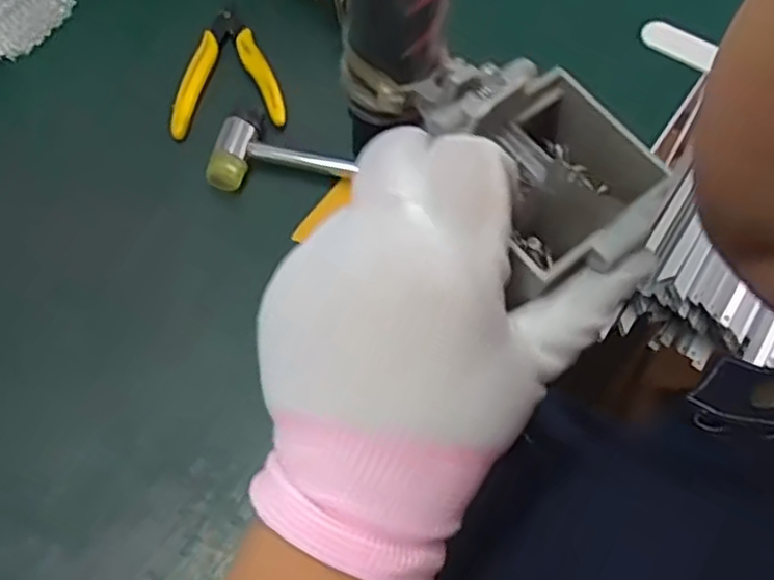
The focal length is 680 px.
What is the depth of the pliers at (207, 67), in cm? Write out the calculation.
Edges: (229, 12), (175, 141)
Physical size across the line of sight ≈ 10.2 cm
Size in the image = √((229 - 175)² + (141 - 12)²) = 140 px
Distance from the camera = focal length · physical size / size in the image = 680 · 10.2 / 140 = 49.5 cm
